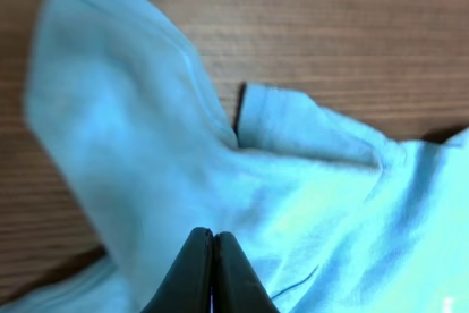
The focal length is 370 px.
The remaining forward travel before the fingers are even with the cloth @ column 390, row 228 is 3 in.
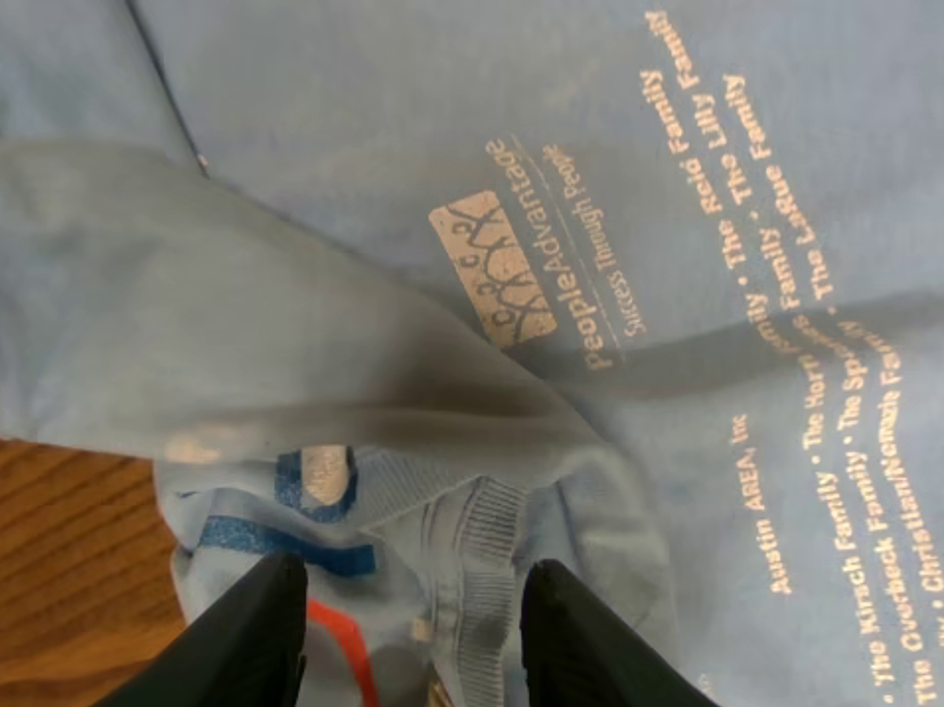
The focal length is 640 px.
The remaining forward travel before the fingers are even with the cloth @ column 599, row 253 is 3 in.
